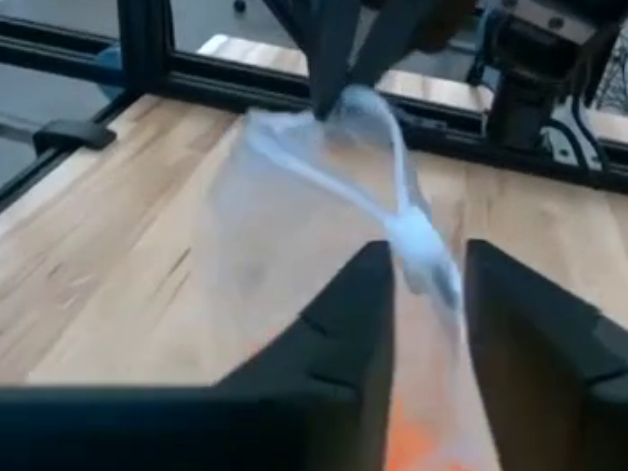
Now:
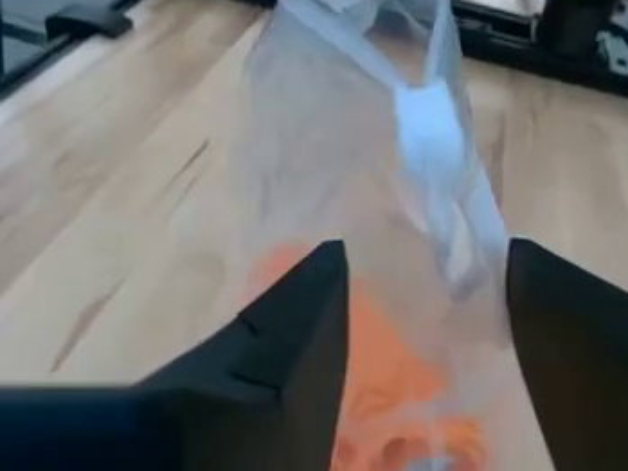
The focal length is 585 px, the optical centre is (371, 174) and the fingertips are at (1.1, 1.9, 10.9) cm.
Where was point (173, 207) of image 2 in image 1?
[162, 310]
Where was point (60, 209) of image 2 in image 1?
[54, 321]
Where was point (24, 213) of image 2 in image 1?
[20, 326]
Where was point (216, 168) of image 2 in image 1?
[197, 277]
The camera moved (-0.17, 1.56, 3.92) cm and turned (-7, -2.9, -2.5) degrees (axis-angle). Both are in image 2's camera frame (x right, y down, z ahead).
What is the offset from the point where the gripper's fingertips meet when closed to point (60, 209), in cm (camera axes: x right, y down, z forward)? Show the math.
Match in image 1: (54, 321)
Lens distortion: small
Without the rotation = (54, 321) rotated by (7, 2.9, 2.5) degrees = (93, 232)
Disparity in x = 93 - 60 = 33 px
Pixels from centre = 93 - 371 = -278 px
Depth = (focal length × move right - pixels from centre × move ahead) / disparity = (585 × (-0.17) - (-278) × 3.92) / 33 = (-99.45 - (-1089.76)) / 33 = 990.31 / 33 = 30.0 cm
Right of the camera ≈ -16.1 cm
Down from the camera ≈ 1.8 cm
Offset = (right, down, depth) - fingertips = (-16.1, 1.8, 30.0) - (1.1, 1.9, 10.9) = (-17.2, -0.1, 19.1) cm
Would the fingertips close on that exact spot? no
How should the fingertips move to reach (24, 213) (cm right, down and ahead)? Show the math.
Match in image 1: (20, 326)
Lens distortion: small
Without the rotation = (20, 326) rotated by (7, 2.9, 2.5) degrees = (62, 235)
Disparity in x = 62 - 24 = 38 px
Pixels from centre = 62 - 371 = -309 px
Depth = (focal length × move right - pixels from centre × move ahead) / disparity = (585 × (-0.17) - (-309) × 3.92) / 38 = (-99.45 - (-1211.28)) / 38 = 1111.83 / 38 = 29.3 cm
Right of the camera ≈ -17.6 cm
Down from the camera ≈ 2.0 cm
Offset = (right, down, depth) - fingertips = (-17.6, 2.0, 29.3) - (1.1, 1.9, 10.9) = (-18.7, 0.1, 18.4) cm
Would the fingertips close on that exact spot? no
